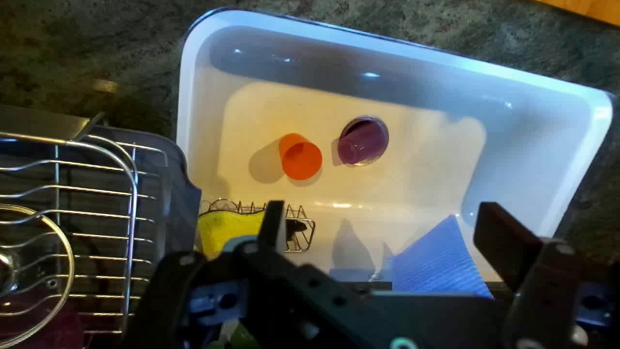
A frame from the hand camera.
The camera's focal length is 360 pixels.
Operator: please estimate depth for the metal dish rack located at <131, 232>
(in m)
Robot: 0.431 meters
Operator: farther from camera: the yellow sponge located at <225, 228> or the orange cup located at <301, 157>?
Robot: the orange cup
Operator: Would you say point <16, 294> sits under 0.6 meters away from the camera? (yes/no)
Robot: yes
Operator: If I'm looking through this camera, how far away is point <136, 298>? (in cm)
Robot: 47.4 centimeters
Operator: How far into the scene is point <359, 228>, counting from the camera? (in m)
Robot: 0.721 meters
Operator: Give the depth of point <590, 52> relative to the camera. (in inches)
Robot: 21.1 inches
